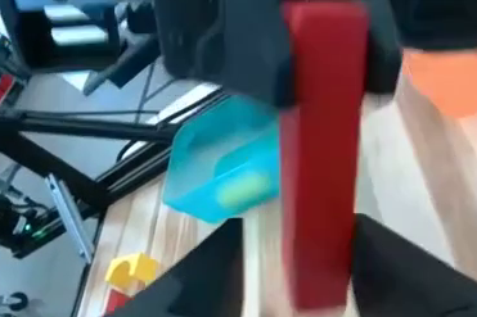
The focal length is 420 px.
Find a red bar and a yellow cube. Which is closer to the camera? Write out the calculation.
Red bar: pixel (327, 22), depth ~ 7.9 cm
Yellow cube: pixel (133, 268), depth ~ 50.0 cm
Compare the depths: 7.9 < 50.0
Closer: red bar
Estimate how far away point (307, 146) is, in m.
0.09
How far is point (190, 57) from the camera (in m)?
0.13
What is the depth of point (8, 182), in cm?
310.2
